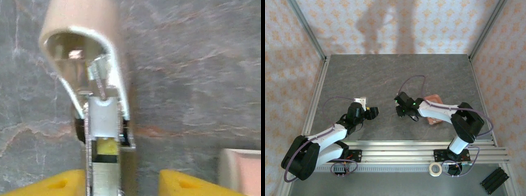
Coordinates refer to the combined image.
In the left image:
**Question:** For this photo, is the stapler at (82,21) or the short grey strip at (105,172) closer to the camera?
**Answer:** The stapler

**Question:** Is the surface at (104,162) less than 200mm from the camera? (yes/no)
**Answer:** Yes

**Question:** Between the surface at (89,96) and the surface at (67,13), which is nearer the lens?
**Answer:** The surface at (67,13)

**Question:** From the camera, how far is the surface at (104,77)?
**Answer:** 108mm

